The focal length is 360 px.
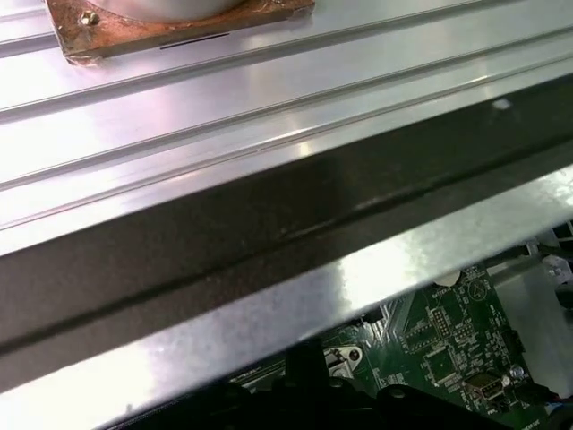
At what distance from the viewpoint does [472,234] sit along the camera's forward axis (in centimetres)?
4.4

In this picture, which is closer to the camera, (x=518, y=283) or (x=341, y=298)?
(x=341, y=298)

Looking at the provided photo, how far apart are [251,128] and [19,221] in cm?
13.6

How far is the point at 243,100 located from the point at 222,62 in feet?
0.09

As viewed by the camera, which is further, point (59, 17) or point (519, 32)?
point (519, 32)

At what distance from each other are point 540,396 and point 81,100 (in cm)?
30.5

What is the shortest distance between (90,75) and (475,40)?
0.27 metres

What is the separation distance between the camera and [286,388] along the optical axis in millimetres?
107

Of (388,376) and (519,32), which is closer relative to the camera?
(388,376)

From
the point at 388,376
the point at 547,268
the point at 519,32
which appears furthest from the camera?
the point at 519,32

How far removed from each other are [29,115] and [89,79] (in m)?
0.04

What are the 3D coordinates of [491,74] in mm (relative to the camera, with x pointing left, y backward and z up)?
(-152, -258, 106)

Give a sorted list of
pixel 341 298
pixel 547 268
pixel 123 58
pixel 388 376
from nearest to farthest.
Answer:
pixel 341 298 < pixel 388 376 < pixel 123 58 < pixel 547 268

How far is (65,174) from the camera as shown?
19.5cm

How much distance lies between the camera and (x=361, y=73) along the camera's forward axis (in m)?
0.24

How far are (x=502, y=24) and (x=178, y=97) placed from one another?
24.9 cm

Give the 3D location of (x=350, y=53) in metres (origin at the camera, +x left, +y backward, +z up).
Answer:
(-0.045, -0.241, 0.113)

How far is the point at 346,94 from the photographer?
23.4 cm

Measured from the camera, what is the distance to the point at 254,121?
22.0 centimetres

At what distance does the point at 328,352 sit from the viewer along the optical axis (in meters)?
0.18

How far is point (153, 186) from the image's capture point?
0.659 feet

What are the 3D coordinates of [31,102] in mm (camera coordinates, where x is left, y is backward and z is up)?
(142, -198, 65)

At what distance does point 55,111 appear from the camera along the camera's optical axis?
20.0 centimetres
